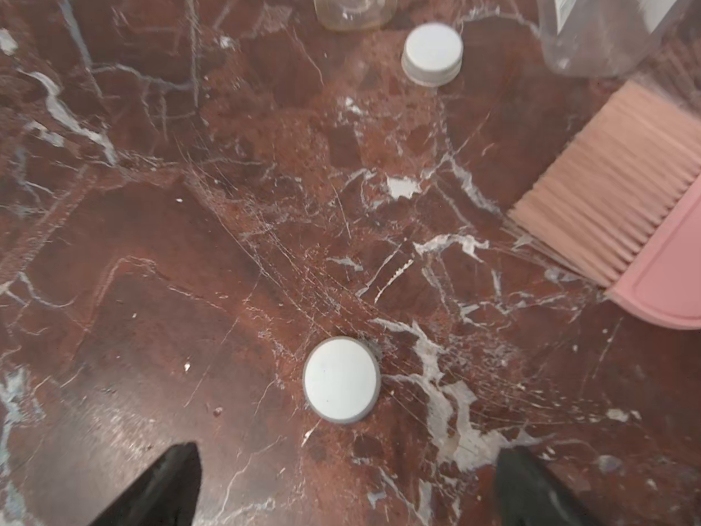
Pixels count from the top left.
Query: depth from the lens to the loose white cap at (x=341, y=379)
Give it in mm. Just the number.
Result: 195
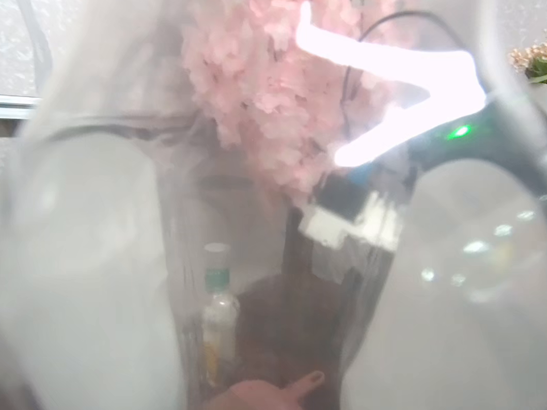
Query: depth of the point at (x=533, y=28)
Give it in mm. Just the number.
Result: 623
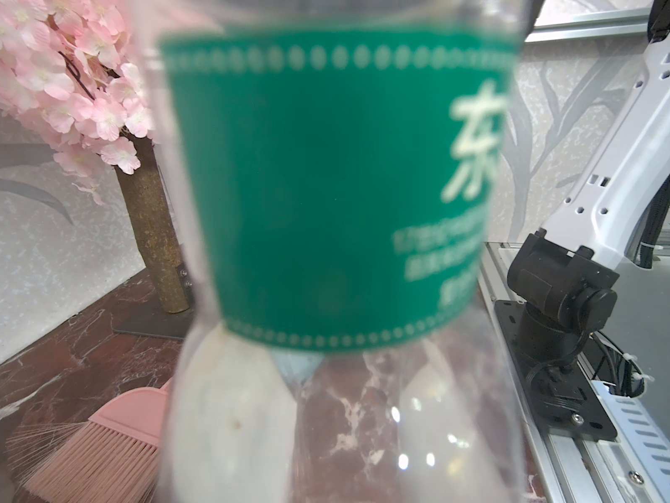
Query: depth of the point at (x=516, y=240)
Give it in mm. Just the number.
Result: 630
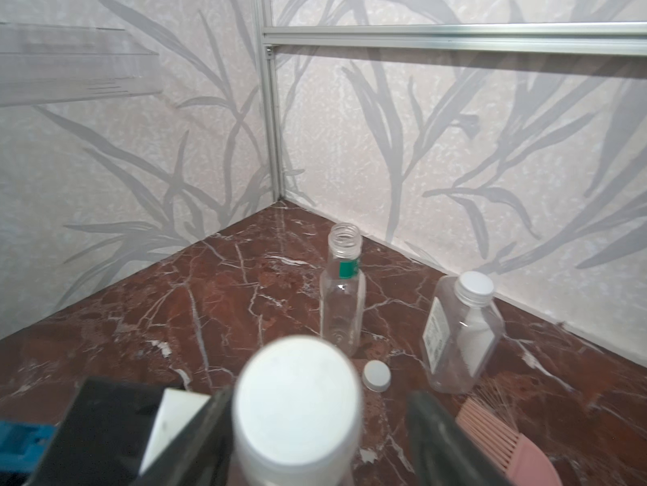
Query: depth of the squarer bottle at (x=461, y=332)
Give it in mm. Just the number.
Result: 321
